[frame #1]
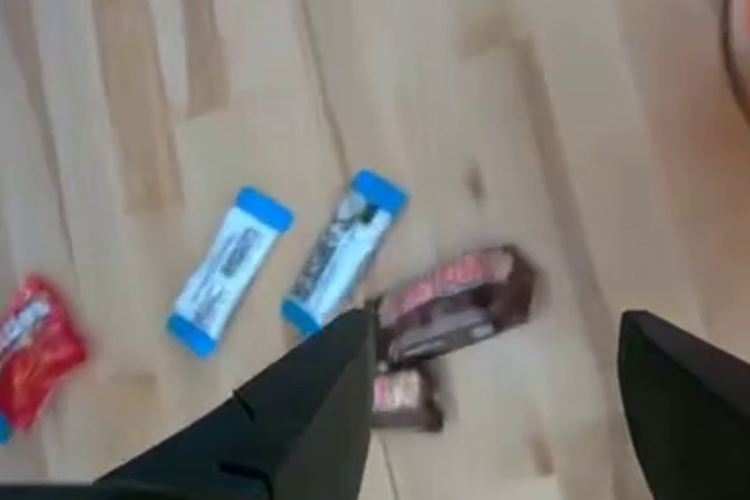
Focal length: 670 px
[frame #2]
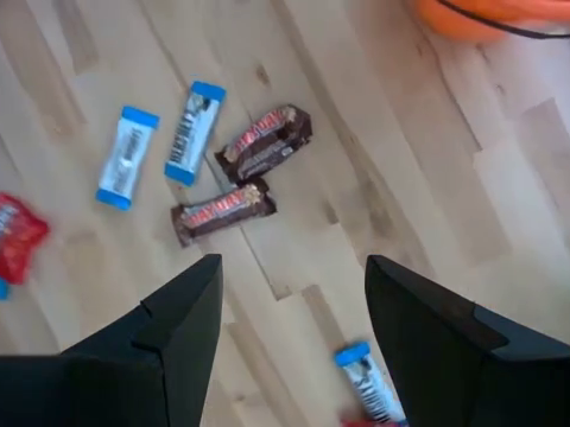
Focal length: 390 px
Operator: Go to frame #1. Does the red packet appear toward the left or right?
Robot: left
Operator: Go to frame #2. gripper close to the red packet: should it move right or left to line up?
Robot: left
